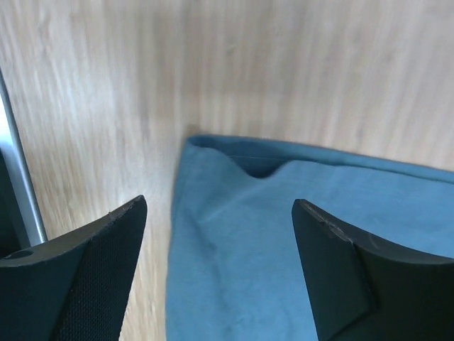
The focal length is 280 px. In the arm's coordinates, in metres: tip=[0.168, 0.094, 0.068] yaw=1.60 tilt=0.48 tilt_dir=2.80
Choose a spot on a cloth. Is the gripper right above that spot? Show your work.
Cloth: pixel (237, 285)
Going straight down, the gripper lands at: (205, 161)
Error right in the picture ≈ 0.028 m
Error up in the picture ≈ -0.133 m
Picture right, in the arm's axes = (cos(yaw), sin(yaw)) = (cos(1.60), sin(1.60)) = (-0.029, 1.000)
Picture up, in the arm's axes = (-sin(yaw), cos(yaw)) = (-1.000, -0.029)
Move = error right * picture right + error up * picture up = 0.028 * (-0.029, 1.000) + (-0.133) * (-1.000, -0.029) = (0.132, 0.032) m
Goal = tip + move = (0.168, 0.094) + (0.132, 0.032) = (0.300, 0.126) m
Length of the move = sqrt(0.132^2 + 0.032^2) = 0.136 m
Lined up (within 0.02 m)? 0.136 >= 0.02, so no
